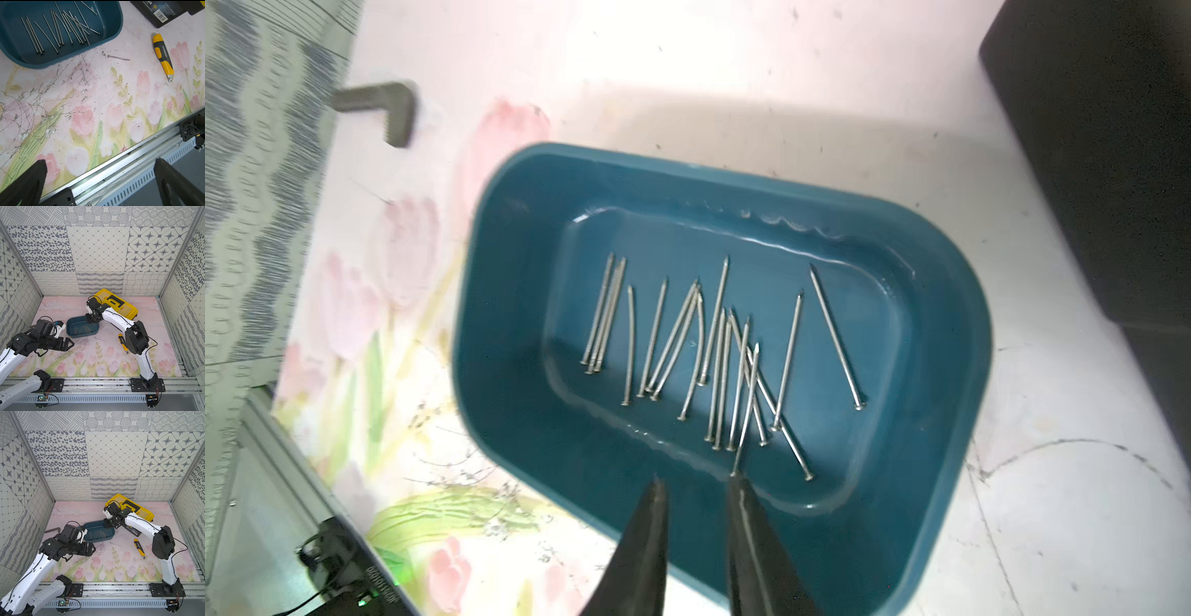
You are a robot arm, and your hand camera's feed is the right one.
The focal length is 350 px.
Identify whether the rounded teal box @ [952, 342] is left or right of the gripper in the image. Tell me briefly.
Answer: My answer: right.
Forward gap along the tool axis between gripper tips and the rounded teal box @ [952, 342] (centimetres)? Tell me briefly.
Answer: 4.4 cm from the fingertips.
